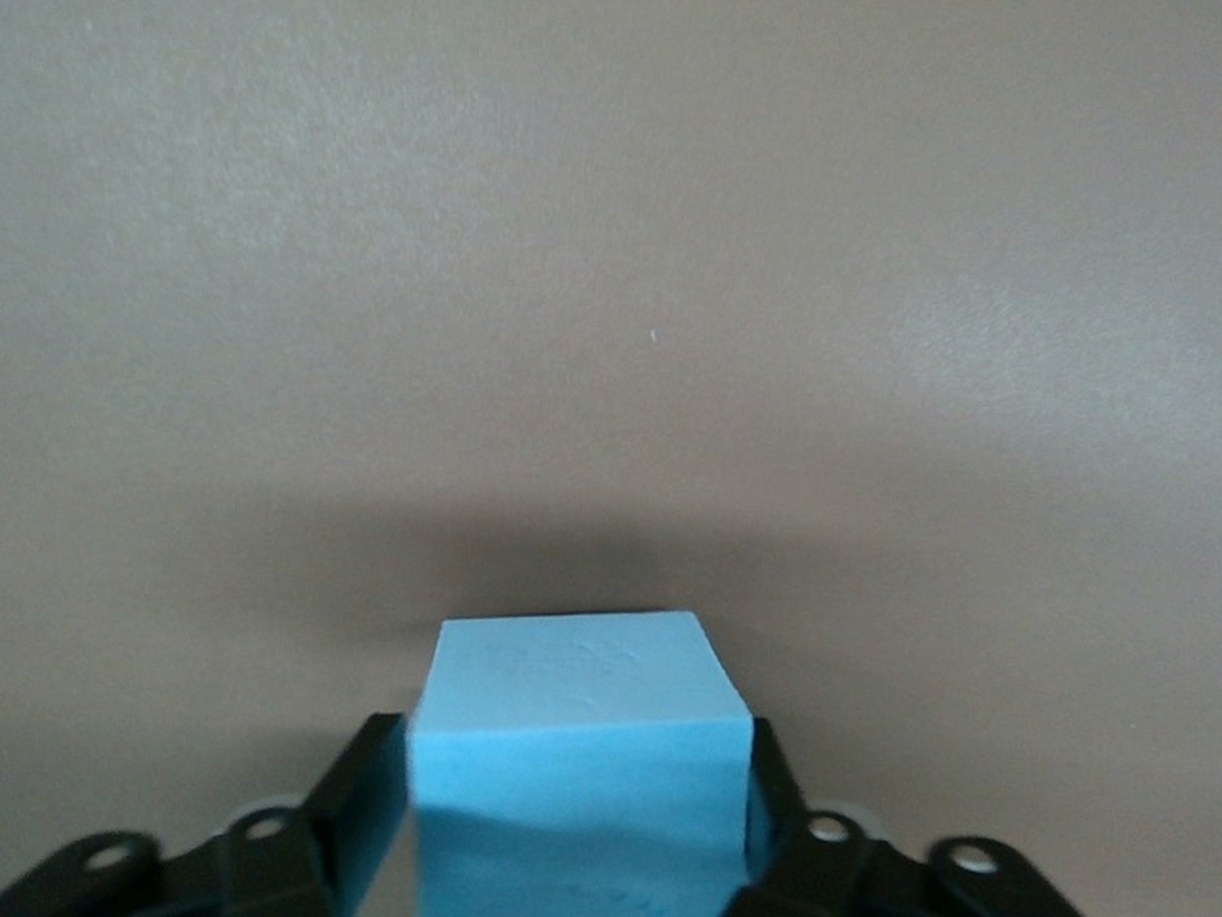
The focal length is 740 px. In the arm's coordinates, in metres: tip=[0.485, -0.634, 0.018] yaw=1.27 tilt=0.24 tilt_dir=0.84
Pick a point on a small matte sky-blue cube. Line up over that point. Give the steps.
Small matte sky-blue cube: at (579, 753)
Where the gripper would land: (570, 746)
Offset right in the image ≈ -0.004 m
Offset up in the image ≈ 0.019 m
Image right, in the arm's axes = (cos(yaw), sin(yaw)) = (cos(1.27), sin(1.27)) = (0.296, 0.955)
Image up, in the arm's axes = (-sin(yaw), cos(yaw)) = (-0.955, 0.296)
Move = offset right · image right + offset up · image up = -0.004 · (0.296, 0.955) + 0.019 · (-0.955, 0.296) = (-0.019, 0.002) m
New position = tip + move = (0.485, -0.634) + (-0.019, 0.002) = (0.466, -0.632) m
Distance to move = √((-0.019)² + 0.002²) = 0.019 m
Lined up before moving (within 0.02 m)? 0.019 < 0.02, so yes
